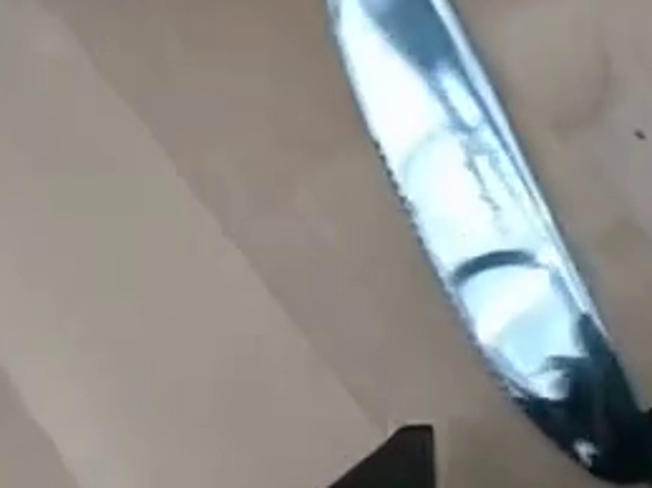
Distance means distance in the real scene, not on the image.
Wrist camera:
Work out how far pixel (494, 466) is from pixel (507, 31).
=> About 48 mm.
Find the depth of pixel (472, 205).
=> About 90 mm.
what depth is pixel (494, 466) at
=> About 87 mm.
Does pixel (507, 31) lie beyond 41 mm of the camera? Yes or no?
=> Yes.
Pixel (411, 393) — depth?
=> About 91 mm.
Find the distance between pixel (210, 486) and the camera.
=> About 99 mm.
What's the z-distance of pixel (424, 348) from the camera?
=> About 91 mm.
Estimate how far pixel (210, 486) lies from pixel (411, 393) in the physical scene.
=> About 28 mm.
